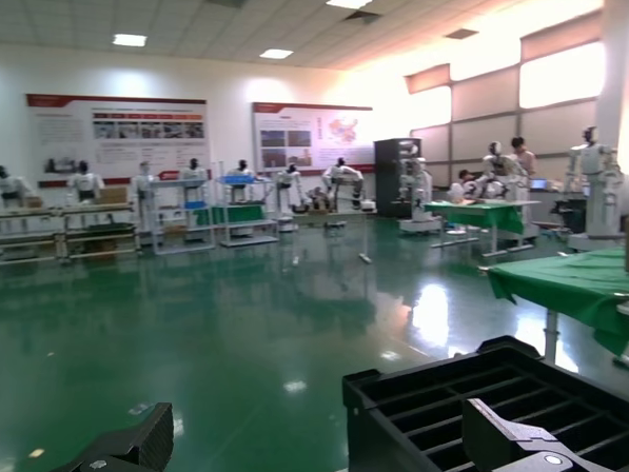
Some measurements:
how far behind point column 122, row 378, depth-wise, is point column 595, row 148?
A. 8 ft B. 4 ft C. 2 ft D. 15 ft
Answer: A
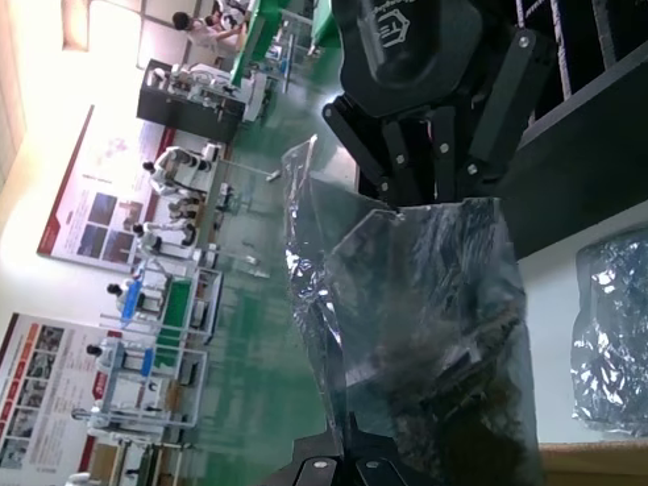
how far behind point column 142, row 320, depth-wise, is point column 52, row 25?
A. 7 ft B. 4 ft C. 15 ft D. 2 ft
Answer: B
